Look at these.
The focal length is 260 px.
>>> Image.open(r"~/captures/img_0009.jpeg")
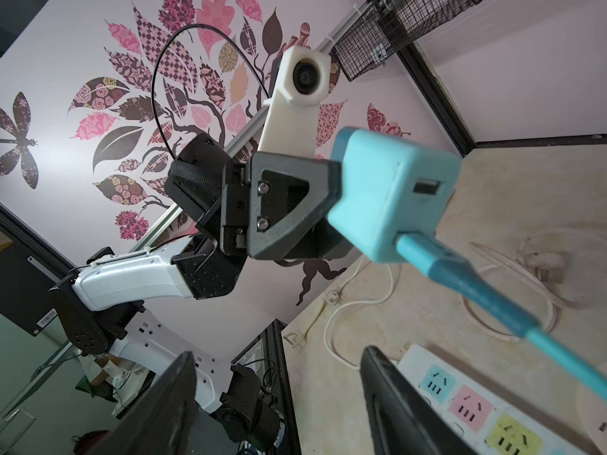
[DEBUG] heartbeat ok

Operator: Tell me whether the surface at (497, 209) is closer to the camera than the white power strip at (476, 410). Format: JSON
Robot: {"result": false}
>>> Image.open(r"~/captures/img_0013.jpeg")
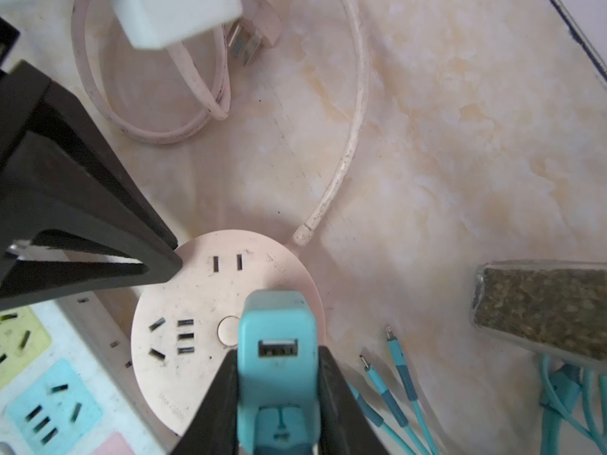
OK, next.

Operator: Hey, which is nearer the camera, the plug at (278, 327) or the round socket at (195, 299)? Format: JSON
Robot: {"result": "plug"}
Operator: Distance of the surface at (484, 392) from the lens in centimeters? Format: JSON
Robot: {"result_cm": 18.2}
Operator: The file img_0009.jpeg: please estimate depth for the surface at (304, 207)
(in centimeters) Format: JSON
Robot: {"result_cm": 12.2}
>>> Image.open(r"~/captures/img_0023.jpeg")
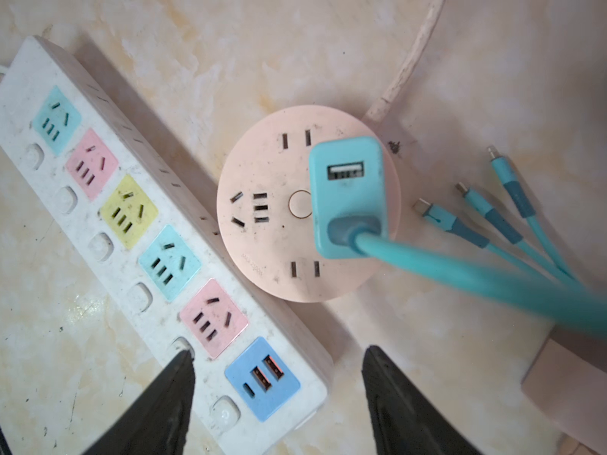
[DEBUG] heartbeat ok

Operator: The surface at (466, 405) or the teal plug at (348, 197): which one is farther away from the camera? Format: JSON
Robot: {"result": "surface at (466, 405)"}
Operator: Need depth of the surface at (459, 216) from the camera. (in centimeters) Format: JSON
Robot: {"result_cm": 15.6}
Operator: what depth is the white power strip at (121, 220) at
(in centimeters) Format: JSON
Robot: {"result_cm": 15.3}
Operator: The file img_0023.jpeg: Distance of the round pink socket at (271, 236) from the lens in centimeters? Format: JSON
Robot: {"result_cm": 14.1}
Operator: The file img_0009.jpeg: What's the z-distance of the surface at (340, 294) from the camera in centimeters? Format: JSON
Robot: {"result_cm": 66.9}
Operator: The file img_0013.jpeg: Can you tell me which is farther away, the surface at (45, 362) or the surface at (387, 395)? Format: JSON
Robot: {"result": "surface at (387, 395)"}
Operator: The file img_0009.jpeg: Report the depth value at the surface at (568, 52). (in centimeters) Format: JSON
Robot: {"result_cm": 46.1}
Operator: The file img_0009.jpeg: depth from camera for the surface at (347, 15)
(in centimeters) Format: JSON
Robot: {"result_cm": 61.6}
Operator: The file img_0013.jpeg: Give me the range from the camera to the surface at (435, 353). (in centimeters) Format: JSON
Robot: {"result_cm": 17.9}
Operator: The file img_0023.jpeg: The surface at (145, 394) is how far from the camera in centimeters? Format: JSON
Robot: {"result_cm": 6.8}
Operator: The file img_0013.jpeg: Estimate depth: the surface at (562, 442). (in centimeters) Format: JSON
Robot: {"result_cm": 18.7}
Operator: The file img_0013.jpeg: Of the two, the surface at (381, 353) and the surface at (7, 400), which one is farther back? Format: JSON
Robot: {"result": "surface at (381, 353)"}
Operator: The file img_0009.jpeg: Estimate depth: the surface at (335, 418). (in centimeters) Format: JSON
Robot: {"result_cm": 45.0}
